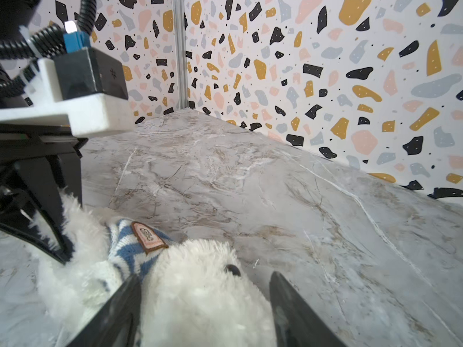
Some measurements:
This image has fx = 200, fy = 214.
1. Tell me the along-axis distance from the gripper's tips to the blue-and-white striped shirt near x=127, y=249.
1.8 inches
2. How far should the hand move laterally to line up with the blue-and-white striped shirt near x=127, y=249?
2.2 inches to the left
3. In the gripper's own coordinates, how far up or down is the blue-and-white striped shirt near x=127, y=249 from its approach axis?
1.1 inches down
